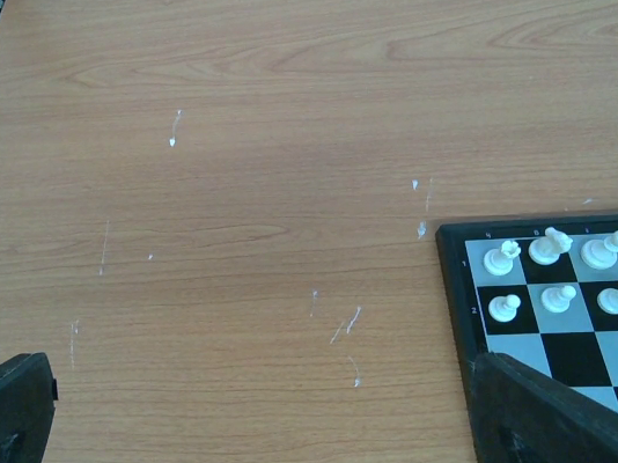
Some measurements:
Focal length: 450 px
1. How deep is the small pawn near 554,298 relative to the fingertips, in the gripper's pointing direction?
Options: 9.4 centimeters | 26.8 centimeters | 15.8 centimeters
15.8 centimeters
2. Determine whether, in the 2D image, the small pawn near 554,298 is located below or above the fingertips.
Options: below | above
above
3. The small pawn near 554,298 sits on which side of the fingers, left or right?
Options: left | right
right
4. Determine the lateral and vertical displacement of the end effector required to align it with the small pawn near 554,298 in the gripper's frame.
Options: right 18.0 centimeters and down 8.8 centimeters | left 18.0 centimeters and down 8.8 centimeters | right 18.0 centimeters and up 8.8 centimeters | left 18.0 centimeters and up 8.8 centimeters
right 18.0 centimeters and down 8.8 centimeters
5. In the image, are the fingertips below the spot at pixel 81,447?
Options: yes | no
no
